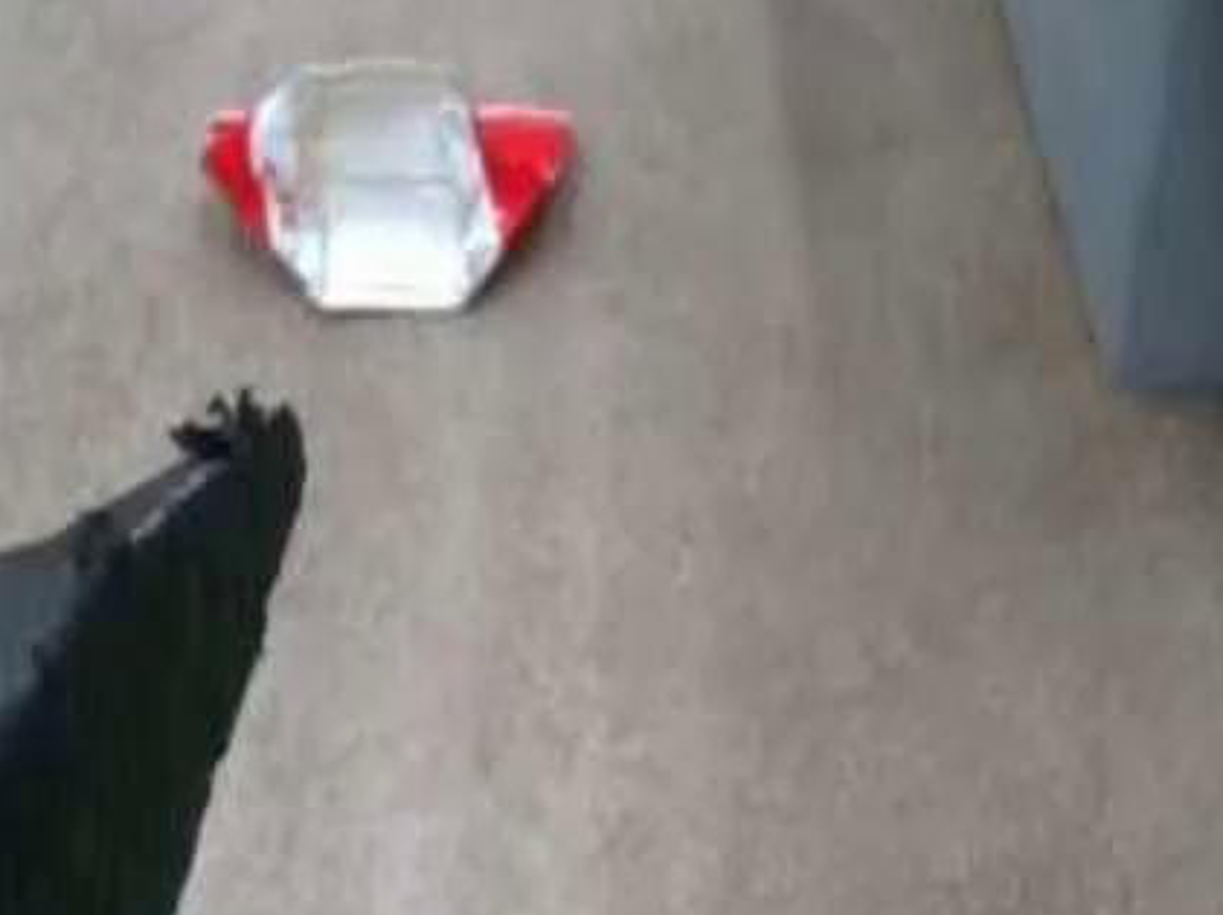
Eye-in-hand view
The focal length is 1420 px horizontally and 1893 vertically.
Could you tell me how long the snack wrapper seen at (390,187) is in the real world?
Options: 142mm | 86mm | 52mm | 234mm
142mm
